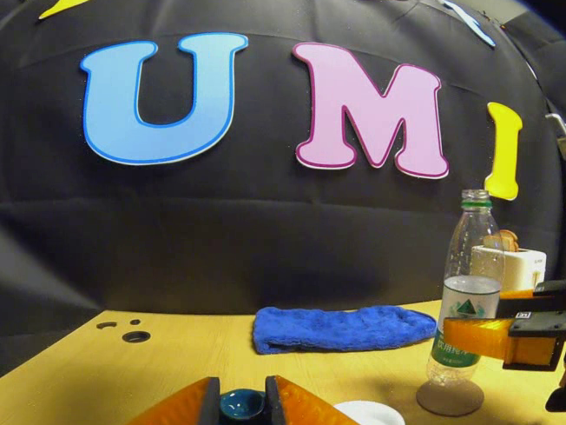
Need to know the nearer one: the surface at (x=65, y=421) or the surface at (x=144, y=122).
The surface at (x=65, y=421)
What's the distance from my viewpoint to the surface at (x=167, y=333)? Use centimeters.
Approx. 42.5 centimetres
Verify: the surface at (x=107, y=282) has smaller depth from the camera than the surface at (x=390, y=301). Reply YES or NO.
YES
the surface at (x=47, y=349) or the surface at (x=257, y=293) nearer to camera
The surface at (x=47, y=349)
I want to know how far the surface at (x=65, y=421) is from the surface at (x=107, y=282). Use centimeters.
Approx. 38.6 centimetres
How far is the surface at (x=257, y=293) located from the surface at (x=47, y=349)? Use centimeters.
Approx. 42.0 centimetres
